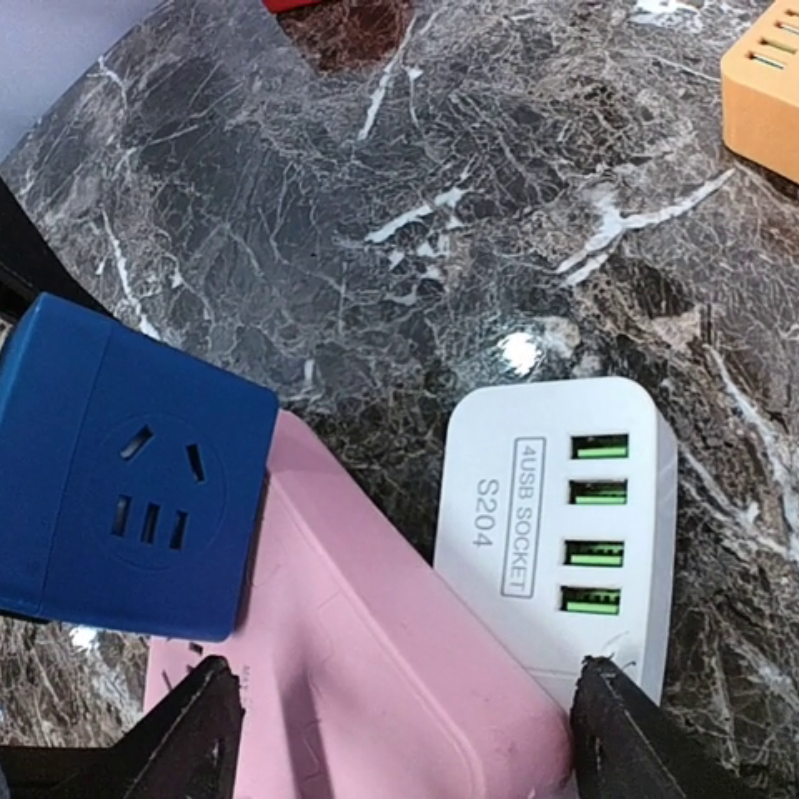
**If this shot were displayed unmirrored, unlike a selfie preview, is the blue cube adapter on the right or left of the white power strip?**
Left

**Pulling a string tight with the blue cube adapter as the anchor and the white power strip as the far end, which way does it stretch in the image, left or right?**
Right

